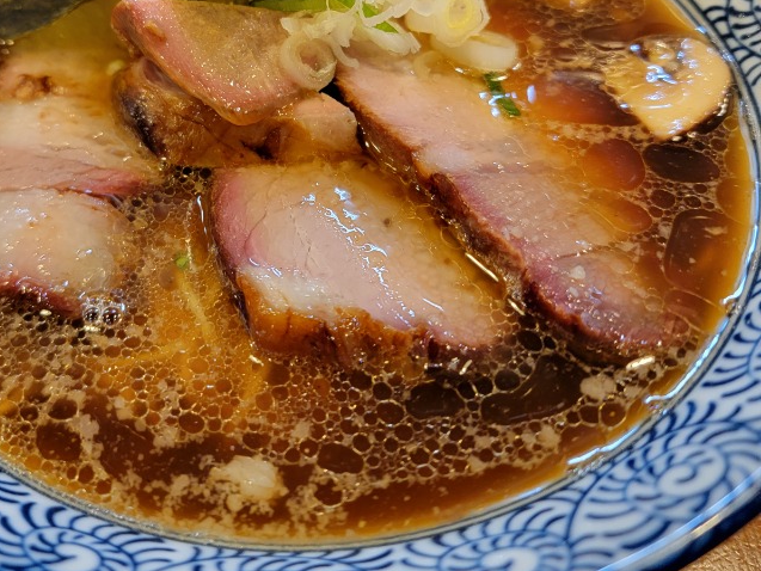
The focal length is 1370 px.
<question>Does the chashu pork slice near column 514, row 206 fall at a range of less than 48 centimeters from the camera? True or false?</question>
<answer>true</answer>
